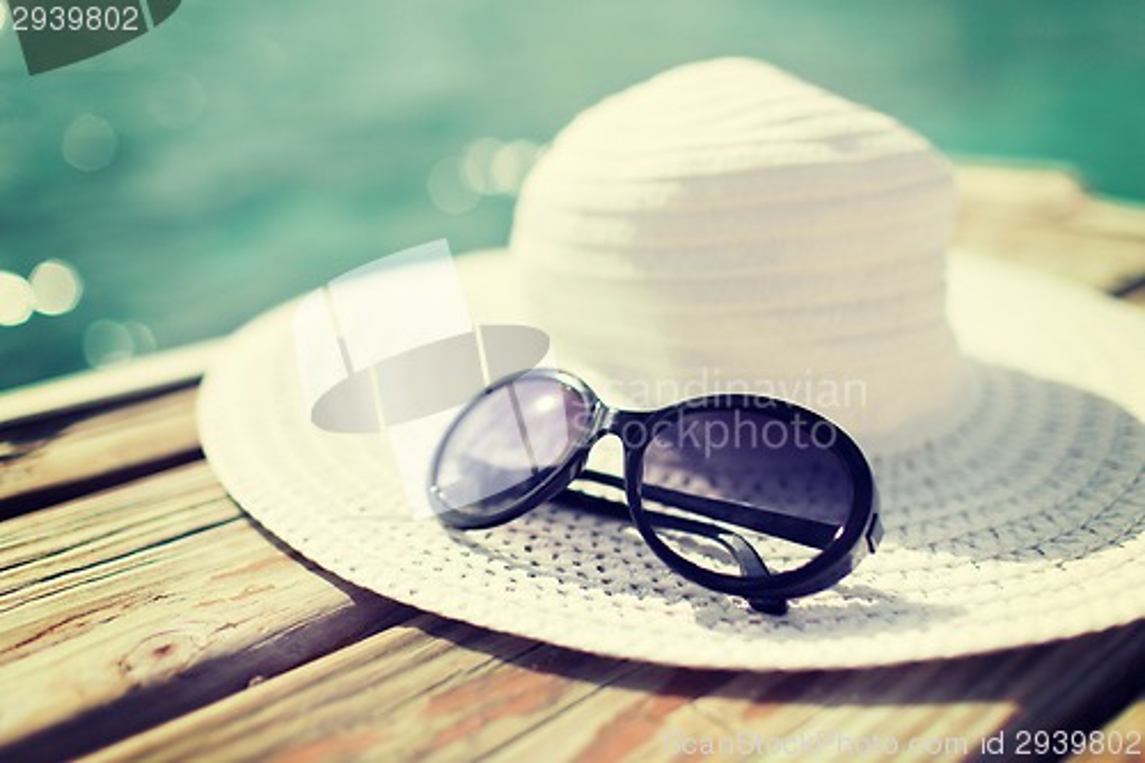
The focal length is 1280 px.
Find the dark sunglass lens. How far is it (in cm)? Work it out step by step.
Location: (745, 489)
Endpoints: (644, 482), (853, 496)
Apparent span = √((853 - 644)² + (496 - 482)²) = 209 px
True span ≈ 6.9 cm
Distance = focal length · true span / apparent span = 1280 · 6.9 / 209 = 42.3 cm
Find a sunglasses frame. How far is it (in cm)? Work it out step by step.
Location: (640, 516)
Endpoints: (447, 434), (878, 535)
Apparent span = √((878 - 447)² + (535 - 434)²) = 443 px
True span ≈ 13.1 cm
Distance = focal length · true span / apparent span = 1280 · 13.1 / 443 = 37.9 cm
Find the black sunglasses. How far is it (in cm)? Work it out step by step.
Location: (676, 480)
Endpoints: (443, 438), (878, 521)
Apparent span = √((878 - 443)² + (521 - 438)²) = 443 px
True span ≈ 14.6 cm
Distance = focal length · true span / apparent span = 1280 · 14.6 / 443 = 42.2 cm
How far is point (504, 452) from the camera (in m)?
0.45
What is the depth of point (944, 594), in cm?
37.8
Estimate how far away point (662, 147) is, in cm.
45.0
